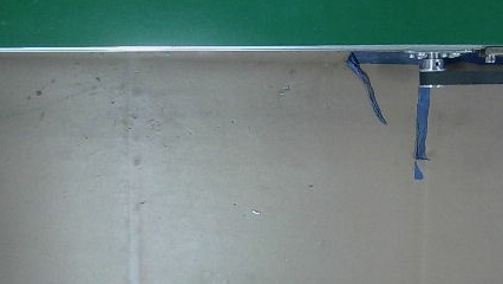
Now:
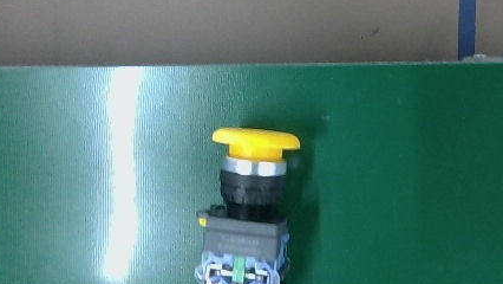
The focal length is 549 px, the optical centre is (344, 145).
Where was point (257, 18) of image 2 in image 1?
out of view
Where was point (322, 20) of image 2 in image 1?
out of view
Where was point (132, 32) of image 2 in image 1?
out of view
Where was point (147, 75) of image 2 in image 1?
out of view
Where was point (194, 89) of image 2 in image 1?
out of view
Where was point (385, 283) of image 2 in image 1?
out of view
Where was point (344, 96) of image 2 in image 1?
out of view
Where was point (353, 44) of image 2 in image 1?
out of view
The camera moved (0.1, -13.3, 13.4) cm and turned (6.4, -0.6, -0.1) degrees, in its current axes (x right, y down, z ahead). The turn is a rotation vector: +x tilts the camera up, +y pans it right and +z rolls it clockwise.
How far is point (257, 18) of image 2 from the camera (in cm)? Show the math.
In image 1: out of view, so can't triangulate
Depth ≈ 33.7 cm
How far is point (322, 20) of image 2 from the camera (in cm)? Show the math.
In image 1: out of view, so can't triangulate
Depth ≈ 33.5 cm
